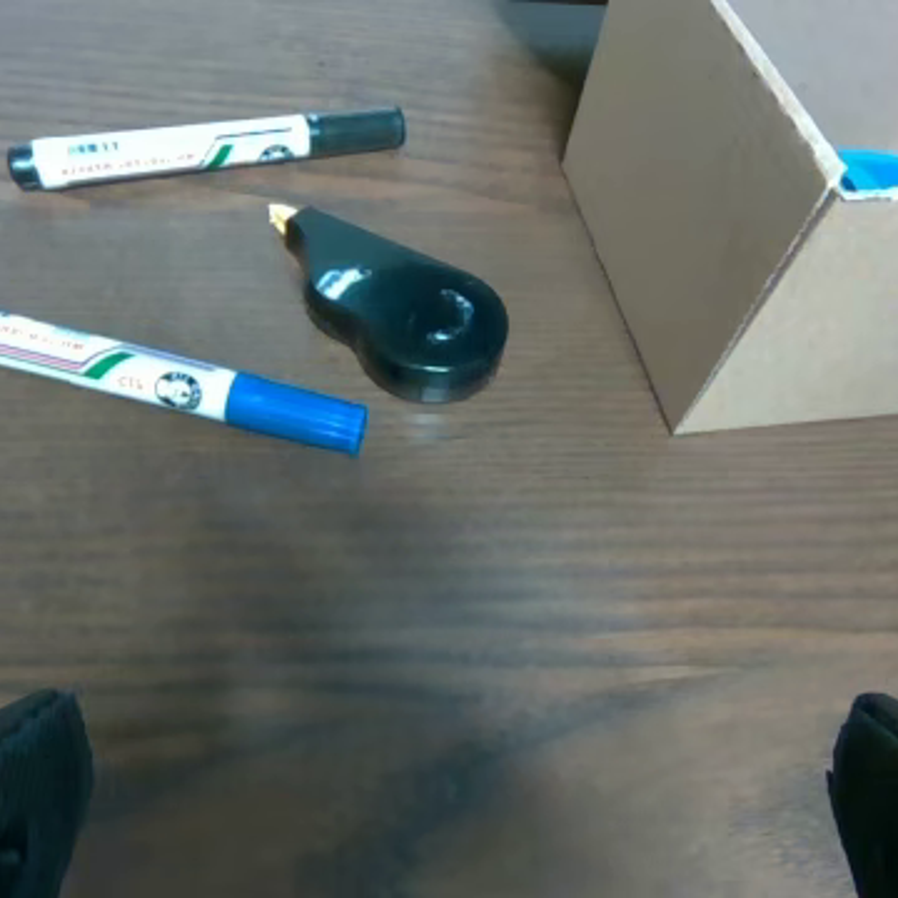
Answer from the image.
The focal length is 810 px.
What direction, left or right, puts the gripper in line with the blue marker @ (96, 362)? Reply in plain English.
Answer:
With respect to the fingers, the blue marker @ (96, 362) is located on the left.
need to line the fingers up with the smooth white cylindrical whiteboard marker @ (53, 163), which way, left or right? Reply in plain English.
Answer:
For alignment with the smooth white cylindrical whiteboard marker @ (53, 163), the direction of travel is left.
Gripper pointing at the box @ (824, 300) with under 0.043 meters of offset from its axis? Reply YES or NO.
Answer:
NO
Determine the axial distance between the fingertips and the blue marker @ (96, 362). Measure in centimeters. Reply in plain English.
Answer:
Only counting the approach direction, the blue marker @ (96, 362) is forward of the fingertip plane by 14.3 centimeters.
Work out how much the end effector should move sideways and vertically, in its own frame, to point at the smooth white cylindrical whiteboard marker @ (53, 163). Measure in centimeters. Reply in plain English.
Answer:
Aligning the claw with the smooth white cylindrical whiteboard marker @ (53, 163) in the gripper's own frame takes 13.3 centimeters left and 4.0 centimeters up.
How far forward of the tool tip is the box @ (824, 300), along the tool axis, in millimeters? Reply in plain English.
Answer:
Along where the gripper points, the separation between its tips and the box @ (824, 300) is 136 millimeters.
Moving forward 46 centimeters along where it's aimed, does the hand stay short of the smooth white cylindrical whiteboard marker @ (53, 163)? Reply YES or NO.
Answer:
NO
